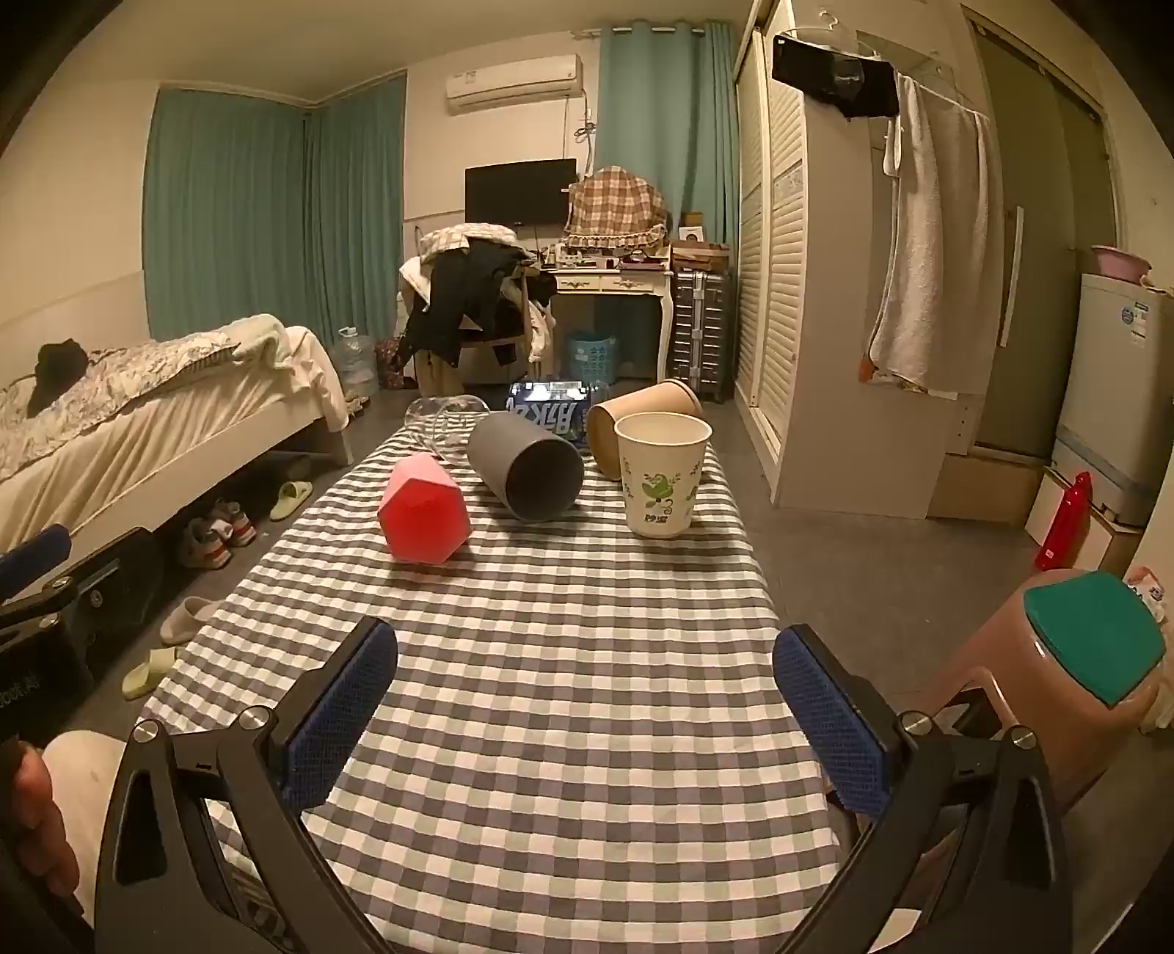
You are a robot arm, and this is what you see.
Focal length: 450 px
For the brown paper cup at column 670, row 395 to get to the red hexagonal cup at column 422, row 508, it must be dragged across the image to the left.
the location of the red hexagonal cup at column 422, row 508 relative to the grey cup at column 552, row 481, in camera left/right, up/down, forward/back: 8.3 cm left, 2.0 cm down and 8.2 cm back
Horizontal move in the image needed to bring the white paper cup at column 662, row 448 to the red hexagonal cup at column 422, row 508: left.
